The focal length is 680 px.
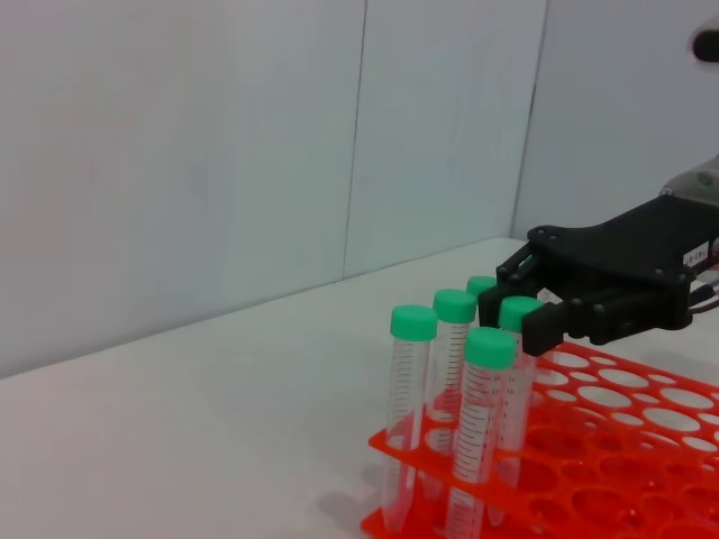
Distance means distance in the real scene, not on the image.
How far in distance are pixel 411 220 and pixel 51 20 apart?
46.2cm

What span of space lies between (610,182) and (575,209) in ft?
0.192

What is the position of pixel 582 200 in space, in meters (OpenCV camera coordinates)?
(0.315, -0.098, 0.940)

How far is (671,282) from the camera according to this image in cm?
30.9

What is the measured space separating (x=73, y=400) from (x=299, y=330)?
0.655 ft

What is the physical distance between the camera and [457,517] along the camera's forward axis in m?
0.309

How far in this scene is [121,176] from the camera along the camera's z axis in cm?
50.6

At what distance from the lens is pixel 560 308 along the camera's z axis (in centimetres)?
30.7

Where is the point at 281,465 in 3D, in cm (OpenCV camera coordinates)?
(-4.1, 11.1, 39.5)

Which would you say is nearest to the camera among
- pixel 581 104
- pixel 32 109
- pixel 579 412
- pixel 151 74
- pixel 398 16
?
pixel 579 412

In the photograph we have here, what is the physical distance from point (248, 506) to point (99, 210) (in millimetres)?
255

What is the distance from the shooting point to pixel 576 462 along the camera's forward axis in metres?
0.323

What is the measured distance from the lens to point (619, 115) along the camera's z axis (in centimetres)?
89.3

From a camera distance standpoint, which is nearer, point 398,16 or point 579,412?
point 579,412

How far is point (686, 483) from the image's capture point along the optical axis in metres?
0.313

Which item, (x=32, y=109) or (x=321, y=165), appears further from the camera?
(x=321, y=165)

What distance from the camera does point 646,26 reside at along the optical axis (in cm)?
85.5

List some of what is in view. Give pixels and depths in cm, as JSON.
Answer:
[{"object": "tube", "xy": [516, 383], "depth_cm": 31.8}, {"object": "rack", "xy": [629, 450], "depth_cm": 33.8}]
